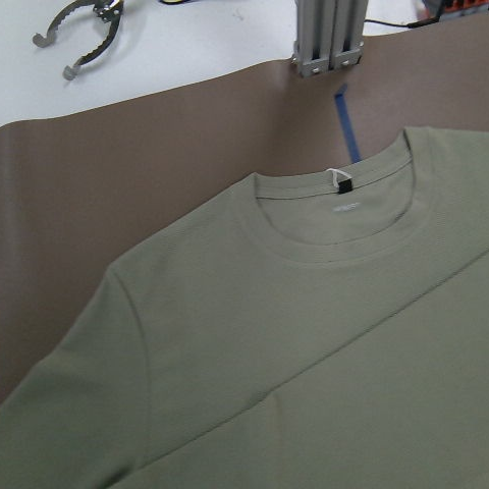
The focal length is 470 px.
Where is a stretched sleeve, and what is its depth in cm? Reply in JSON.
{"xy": [69, 428], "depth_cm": 42.8}
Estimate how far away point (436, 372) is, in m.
0.41
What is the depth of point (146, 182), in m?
0.49
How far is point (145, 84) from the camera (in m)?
0.66
